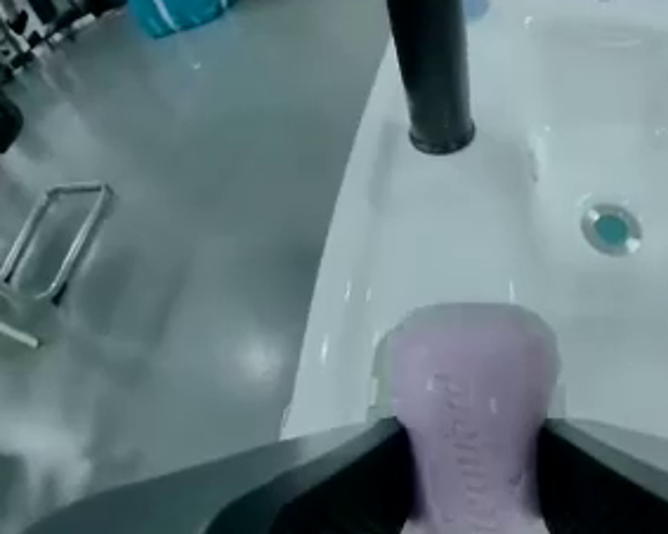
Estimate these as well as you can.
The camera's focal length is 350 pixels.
[INFO] drain visible: 1.
[INFO] the point at x=208, y=69 distance from viewpoint: 154 cm.
[INFO] larger camera distance the point at x=444, y=121 or the point at x=289, y=225: The point at x=289, y=225.
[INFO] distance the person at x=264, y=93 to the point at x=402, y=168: Not found.
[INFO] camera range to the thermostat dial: Can't see any thermostat dial.
